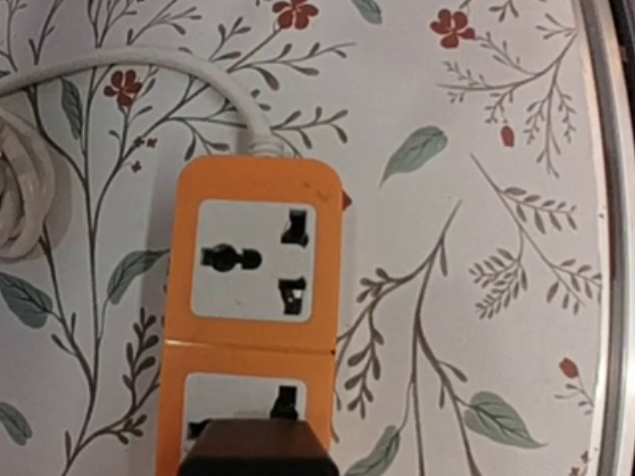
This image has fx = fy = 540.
> please estimate depth for pixel 137,145
about 189 millimeters
> Distance of pixel 455,40 from the lens?
about 202 millimeters
> Is distance camera to pixel 177,347 smaller than 80 millimeters?
no
> Compute the depth of pixel 88,261 in camera coordinates.
about 180 millimeters
> Work out how far pixel 174,37 is from the camera's viewpoint.
about 198 millimeters
